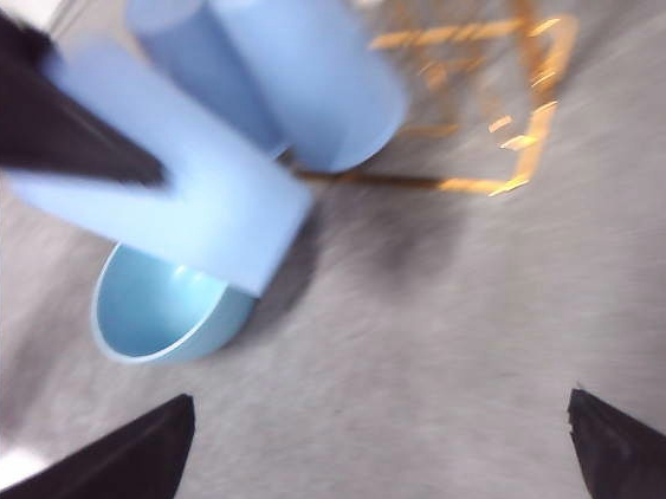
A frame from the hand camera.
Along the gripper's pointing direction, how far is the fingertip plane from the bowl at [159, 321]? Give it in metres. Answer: Approximately 0.246 metres.
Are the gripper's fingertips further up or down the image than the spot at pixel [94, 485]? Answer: The gripper's fingertips are further up in the image.
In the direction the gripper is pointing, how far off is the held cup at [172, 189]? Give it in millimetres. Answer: Approximately 65 millimetres.
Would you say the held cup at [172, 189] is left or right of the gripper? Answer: Left, as far as I can tell.
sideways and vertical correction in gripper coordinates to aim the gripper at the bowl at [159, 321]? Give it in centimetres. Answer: It's 16.1 centimetres to the left and 9.4 centimetres down.
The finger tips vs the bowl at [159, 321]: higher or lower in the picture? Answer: In the picture, the finger tips appear lower than the bowl at [159, 321].
